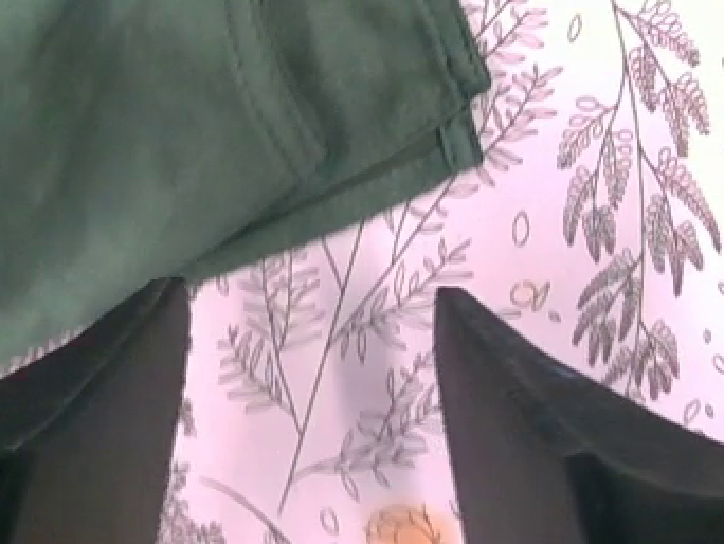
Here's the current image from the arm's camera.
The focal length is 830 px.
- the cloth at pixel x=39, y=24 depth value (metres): 0.18
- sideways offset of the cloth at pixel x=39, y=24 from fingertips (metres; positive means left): 0.06
